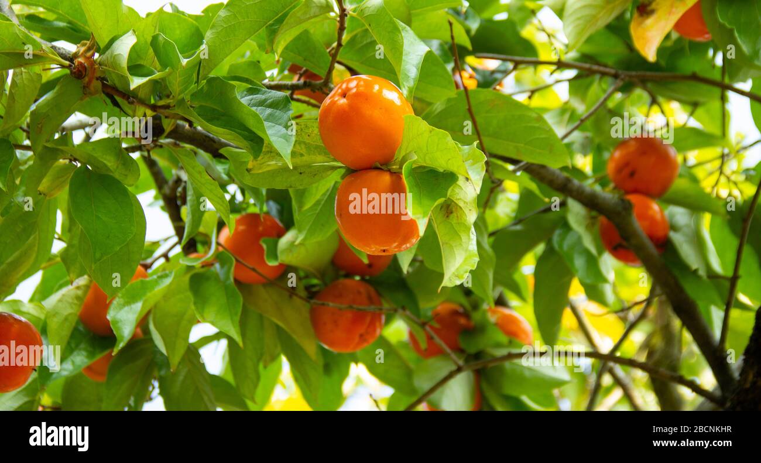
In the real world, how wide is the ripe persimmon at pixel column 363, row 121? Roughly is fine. Probably around 6 centimeters.
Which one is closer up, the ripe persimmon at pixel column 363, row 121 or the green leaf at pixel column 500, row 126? The ripe persimmon is nearer the lens.
